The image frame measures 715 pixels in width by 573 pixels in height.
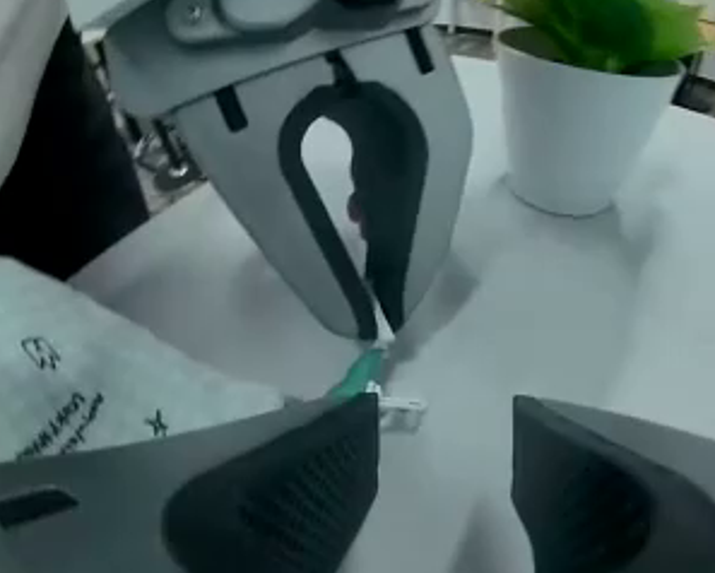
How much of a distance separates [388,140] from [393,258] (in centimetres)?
4.5

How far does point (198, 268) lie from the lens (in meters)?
0.209

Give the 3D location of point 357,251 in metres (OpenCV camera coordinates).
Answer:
(0.000, -0.019, 0.204)

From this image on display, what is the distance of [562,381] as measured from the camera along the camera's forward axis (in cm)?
13.5

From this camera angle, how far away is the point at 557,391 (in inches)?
5.26

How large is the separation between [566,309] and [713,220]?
14.8 centimetres

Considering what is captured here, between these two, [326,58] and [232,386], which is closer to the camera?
[326,58]

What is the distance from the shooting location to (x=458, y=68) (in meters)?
0.377

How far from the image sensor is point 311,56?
0.110 m

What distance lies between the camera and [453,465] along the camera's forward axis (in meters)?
0.125

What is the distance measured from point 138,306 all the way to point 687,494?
9.05 inches

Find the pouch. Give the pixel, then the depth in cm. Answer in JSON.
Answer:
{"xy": [364, 369], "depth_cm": 14.5}

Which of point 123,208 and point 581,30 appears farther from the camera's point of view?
point 123,208

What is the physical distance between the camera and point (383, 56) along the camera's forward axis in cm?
11.1

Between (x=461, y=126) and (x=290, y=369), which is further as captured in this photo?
(x=290, y=369)

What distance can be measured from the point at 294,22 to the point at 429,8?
0.157 ft

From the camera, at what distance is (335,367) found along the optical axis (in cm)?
16.0

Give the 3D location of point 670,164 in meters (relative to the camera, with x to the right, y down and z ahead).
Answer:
(0.246, -0.090, 0.209)
